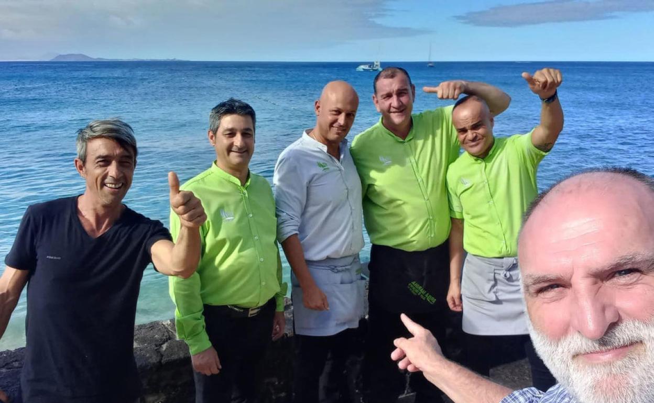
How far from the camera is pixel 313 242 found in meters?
3.17

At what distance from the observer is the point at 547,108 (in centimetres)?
297

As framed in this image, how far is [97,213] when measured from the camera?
241 cm

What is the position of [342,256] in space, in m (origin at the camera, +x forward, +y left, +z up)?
(3.23, -0.10, -0.36)

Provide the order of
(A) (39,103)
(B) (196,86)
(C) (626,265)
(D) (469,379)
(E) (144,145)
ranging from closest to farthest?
(C) (626,265)
(D) (469,379)
(E) (144,145)
(A) (39,103)
(B) (196,86)

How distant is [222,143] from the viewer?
9.60 ft

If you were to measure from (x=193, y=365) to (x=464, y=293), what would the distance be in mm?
1774

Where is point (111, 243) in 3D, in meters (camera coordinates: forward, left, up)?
(2.36, 1.03, -0.20)

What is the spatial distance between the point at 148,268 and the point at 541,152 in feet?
22.0

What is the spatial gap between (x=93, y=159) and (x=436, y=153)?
6.99 ft

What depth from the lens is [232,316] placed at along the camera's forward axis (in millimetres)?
2846

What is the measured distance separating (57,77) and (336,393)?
246 feet

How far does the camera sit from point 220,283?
2.78m

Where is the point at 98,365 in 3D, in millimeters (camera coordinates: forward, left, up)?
(2336, 1079, -774)

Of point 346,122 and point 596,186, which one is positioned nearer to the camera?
point 596,186

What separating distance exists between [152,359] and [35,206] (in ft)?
4.14

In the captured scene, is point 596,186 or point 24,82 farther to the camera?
point 24,82

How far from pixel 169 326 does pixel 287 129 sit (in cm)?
2010

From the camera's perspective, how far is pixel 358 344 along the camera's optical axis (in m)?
3.51

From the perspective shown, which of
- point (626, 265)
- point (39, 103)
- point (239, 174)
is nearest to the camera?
point (626, 265)

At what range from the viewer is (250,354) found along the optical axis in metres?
2.98

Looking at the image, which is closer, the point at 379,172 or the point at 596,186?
the point at 596,186

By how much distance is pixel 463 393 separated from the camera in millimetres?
1830
